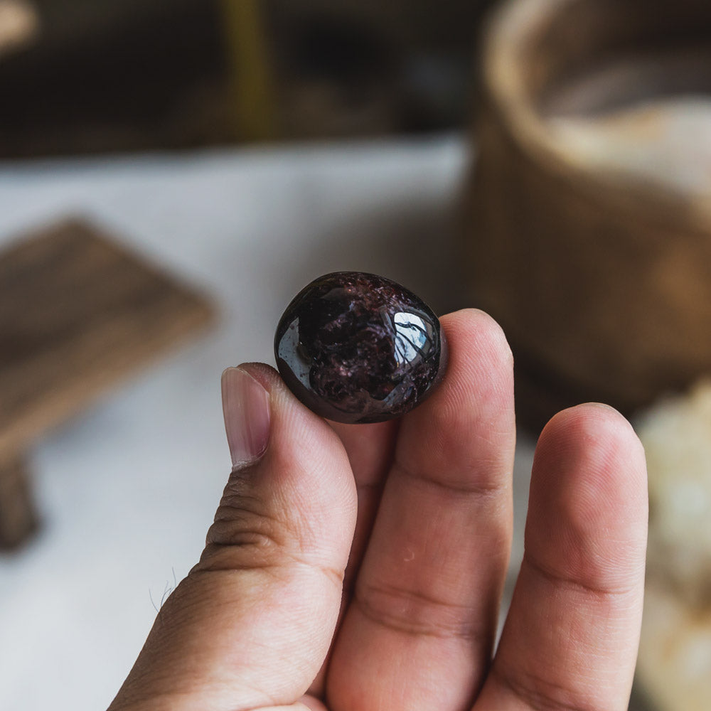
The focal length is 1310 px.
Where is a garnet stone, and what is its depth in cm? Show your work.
Position in the image: (360, 347)
Endpoints: (276, 333), (445, 364)
Apparent size = √((445 - 276)² + (364 - 333)²) = 172 px
Actual size ≈ 2.5 cm
Distance from the camera = focal length · actual size / apparent size = 1310 · 2.5 / 172 = 19.0 cm
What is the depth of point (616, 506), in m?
0.195
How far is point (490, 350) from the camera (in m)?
0.198
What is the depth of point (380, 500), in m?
0.221
